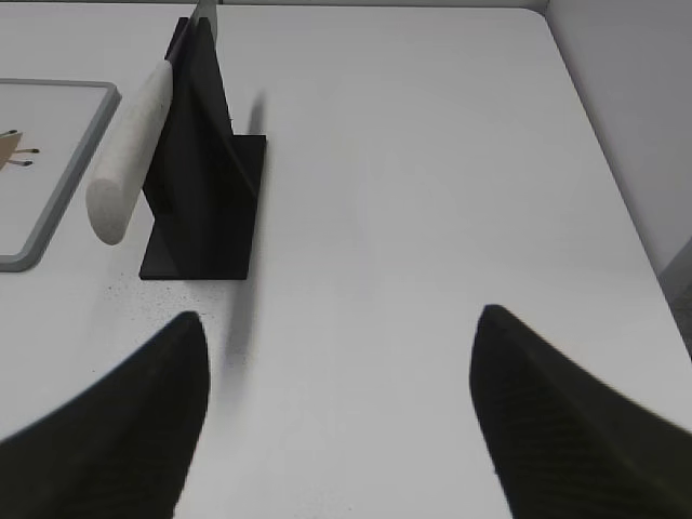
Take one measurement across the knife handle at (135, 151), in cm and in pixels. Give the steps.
Real size ≈ 2.3 cm
Edge pixels: (109, 141), (151, 157)
Apparent size = sqrt((151 - 109)^2 + (157 - 141)^2) = 45 px
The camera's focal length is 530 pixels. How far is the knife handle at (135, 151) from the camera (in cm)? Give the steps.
Depth = focal length * real size / apparent size = 530 * 2.3 / 45 = 27.1 cm
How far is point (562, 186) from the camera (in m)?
0.449
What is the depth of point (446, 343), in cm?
35.8
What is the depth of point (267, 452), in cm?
31.4
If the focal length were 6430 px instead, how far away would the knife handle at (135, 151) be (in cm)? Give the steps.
Depth = focal length * real size / apparent size = 6430 * 2.3 / 45 = 328.6 cm
